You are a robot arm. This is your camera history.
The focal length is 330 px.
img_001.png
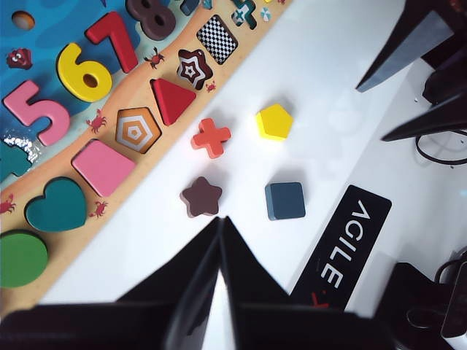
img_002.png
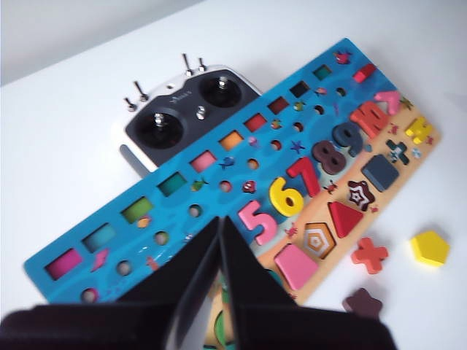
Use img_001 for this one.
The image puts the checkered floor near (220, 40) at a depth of 334 millimetres.
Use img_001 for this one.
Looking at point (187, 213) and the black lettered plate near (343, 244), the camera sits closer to point (187, 213).
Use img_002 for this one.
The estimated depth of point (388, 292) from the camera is 349 millimetres.
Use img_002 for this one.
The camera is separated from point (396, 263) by 368 millimetres.
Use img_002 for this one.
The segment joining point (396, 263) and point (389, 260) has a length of 8 millimetres.
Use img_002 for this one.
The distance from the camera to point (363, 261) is 357 millimetres.
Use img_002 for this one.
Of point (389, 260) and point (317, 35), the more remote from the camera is point (317, 35).
